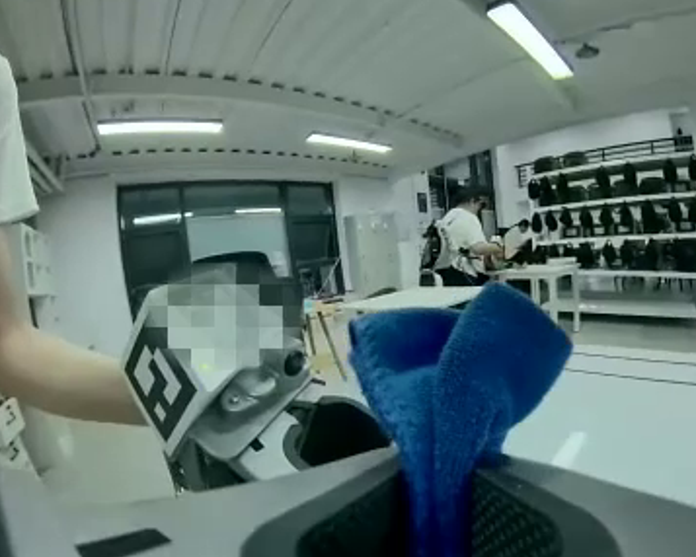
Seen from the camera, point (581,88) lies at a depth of 2.46 metres.
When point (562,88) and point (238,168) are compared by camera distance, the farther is point (238,168).
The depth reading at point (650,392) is 0.22 metres.
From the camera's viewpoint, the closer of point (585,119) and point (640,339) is point (640,339).
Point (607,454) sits 0.17 metres from the camera.
